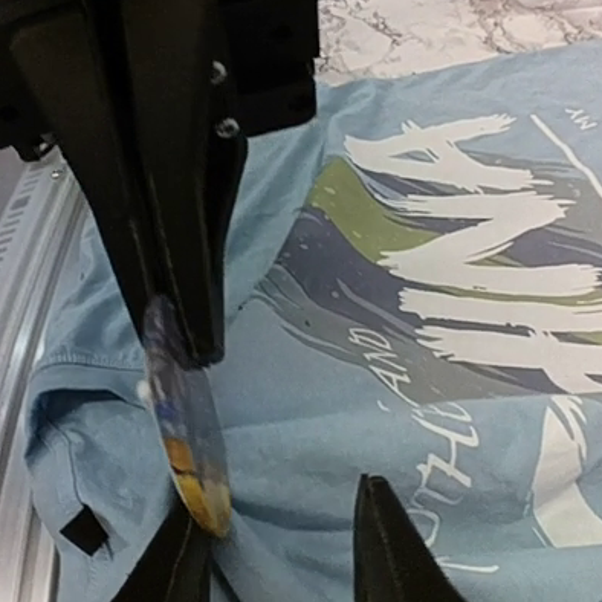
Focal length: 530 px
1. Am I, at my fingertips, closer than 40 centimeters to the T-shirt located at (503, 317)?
Yep.
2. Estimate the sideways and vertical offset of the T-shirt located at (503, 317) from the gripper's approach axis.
10.5 centimeters to the right; 3.6 centimeters down.
